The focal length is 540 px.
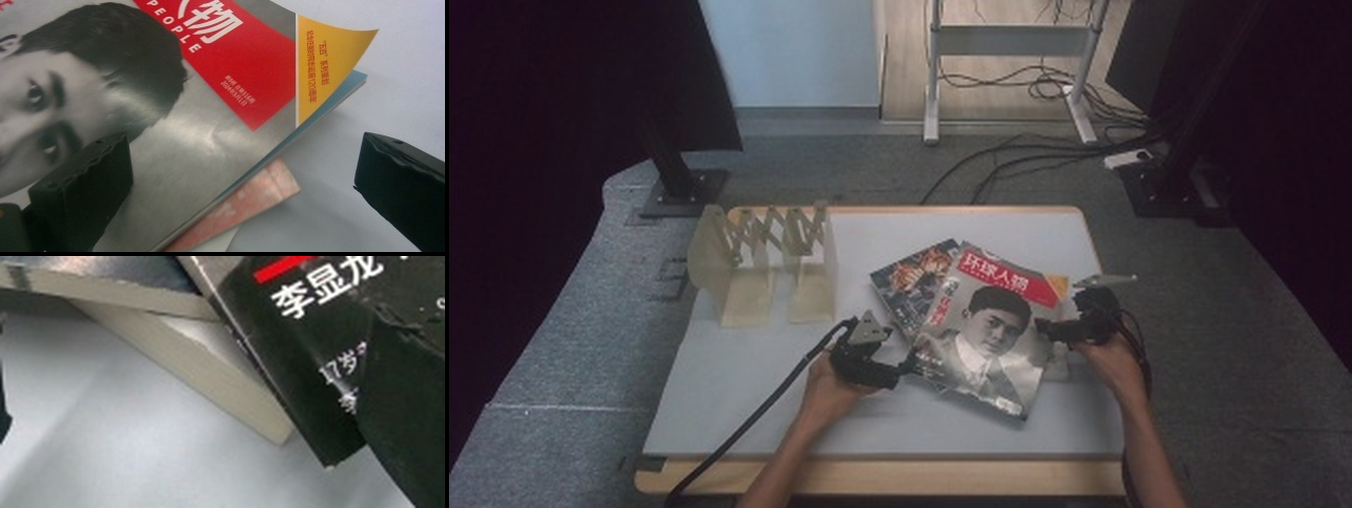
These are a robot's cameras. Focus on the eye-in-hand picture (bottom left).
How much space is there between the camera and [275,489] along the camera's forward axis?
0.401 feet

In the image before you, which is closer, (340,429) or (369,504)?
(340,429)

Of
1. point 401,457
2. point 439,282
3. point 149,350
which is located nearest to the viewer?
point 401,457

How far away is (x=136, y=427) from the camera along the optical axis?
124 millimetres

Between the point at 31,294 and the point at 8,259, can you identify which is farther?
the point at 31,294

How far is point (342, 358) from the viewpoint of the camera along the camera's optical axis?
0.103 meters

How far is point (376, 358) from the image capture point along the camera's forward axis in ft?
0.299

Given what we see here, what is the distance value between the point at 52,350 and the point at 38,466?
0.031 metres

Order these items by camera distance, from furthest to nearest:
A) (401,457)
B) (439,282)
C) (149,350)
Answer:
(149,350) → (439,282) → (401,457)

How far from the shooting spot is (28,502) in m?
0.111

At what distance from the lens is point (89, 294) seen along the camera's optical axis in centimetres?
11.3

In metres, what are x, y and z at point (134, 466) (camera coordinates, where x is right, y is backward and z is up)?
(-0.020, -0.119, -0.019)

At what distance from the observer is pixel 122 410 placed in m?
0.126

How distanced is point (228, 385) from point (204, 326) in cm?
1.4

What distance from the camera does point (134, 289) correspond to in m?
0.111

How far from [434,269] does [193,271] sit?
4.7 cm

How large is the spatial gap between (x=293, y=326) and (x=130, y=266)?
36 mm

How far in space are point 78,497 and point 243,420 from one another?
0.135ft

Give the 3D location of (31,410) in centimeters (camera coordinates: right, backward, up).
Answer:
(-4.5, -12.2, -0.7)

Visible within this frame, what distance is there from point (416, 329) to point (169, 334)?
54 millimetres

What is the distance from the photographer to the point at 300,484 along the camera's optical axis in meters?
0.124

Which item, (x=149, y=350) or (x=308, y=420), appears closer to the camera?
(x=308, y=420)

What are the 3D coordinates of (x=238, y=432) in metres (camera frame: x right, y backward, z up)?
(0.003, -0.128, -0.012)
